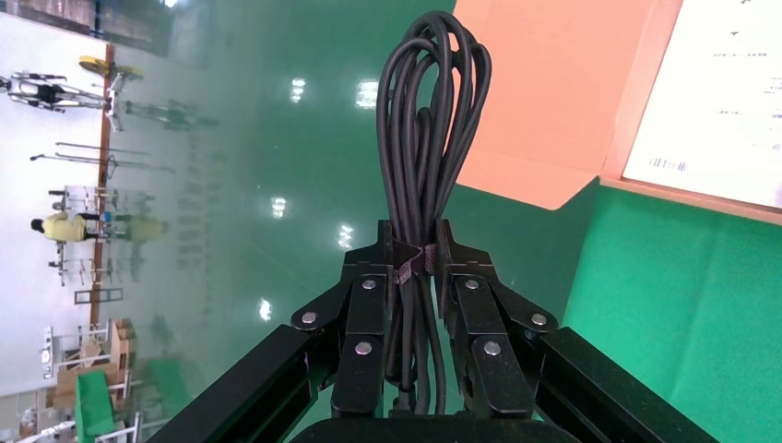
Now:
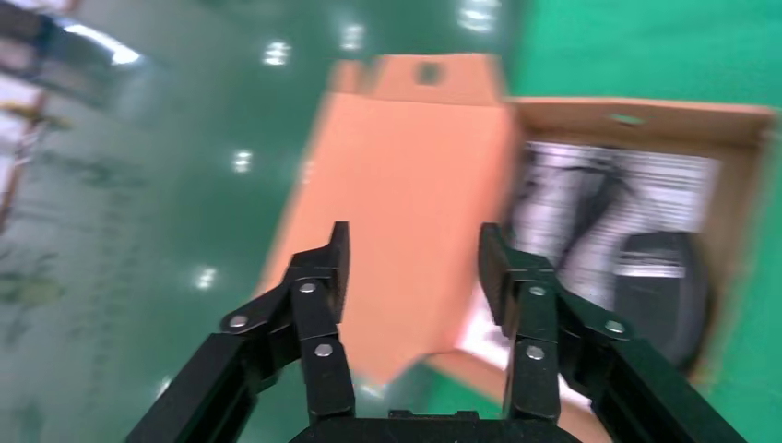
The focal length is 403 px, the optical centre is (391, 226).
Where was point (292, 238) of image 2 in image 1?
hidden
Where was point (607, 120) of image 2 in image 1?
out of view
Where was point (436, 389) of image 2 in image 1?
[601, 216]
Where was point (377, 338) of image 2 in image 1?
[547, 174]
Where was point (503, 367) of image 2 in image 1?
[673, 186]
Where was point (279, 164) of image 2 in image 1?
hidden
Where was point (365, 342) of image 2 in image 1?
[534, 181]
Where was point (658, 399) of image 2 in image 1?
on the gripper
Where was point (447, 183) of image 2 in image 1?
[618, 20]
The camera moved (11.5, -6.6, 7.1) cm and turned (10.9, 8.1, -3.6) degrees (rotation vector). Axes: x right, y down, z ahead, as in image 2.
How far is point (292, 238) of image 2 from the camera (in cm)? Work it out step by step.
In image 1: hidden, so can't triangulate
Depth by eye ~ 46.6 cm
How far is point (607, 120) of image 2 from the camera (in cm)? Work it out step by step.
In image 1: out of view, so can't triangulate
Depth by eye ~ 28.9 cm
